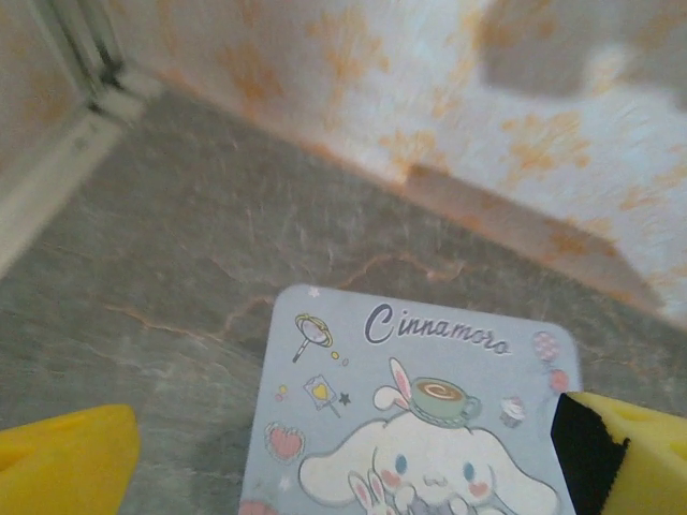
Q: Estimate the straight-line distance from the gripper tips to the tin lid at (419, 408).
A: 13.2cm.
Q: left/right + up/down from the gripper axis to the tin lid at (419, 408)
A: Right 3.8cm; down 8.9cm.
